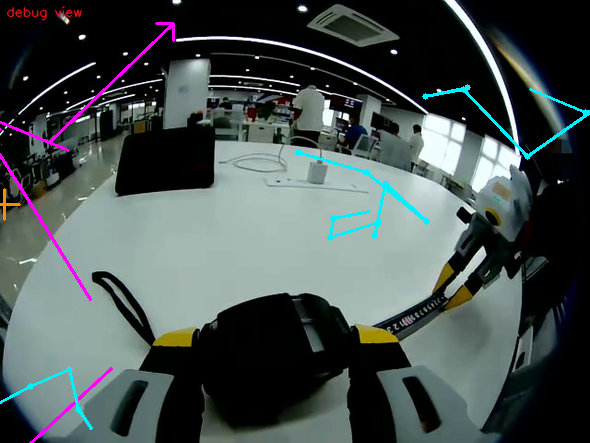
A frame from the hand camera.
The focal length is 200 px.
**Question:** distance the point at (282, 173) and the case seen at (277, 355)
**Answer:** 48.5 centimeters

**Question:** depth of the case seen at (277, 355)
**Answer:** 6.3 centimeters

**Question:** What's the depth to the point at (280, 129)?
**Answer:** 316.9 centimeters

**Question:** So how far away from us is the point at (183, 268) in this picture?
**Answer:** 19.5 centimeters

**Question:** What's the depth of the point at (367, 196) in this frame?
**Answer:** 48.2 centimeters

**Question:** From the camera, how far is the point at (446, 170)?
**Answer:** 372.5 centimeters

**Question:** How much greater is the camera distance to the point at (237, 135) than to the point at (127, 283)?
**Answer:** 236.2 centimeters

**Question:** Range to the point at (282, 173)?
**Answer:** 50.3 centimeters

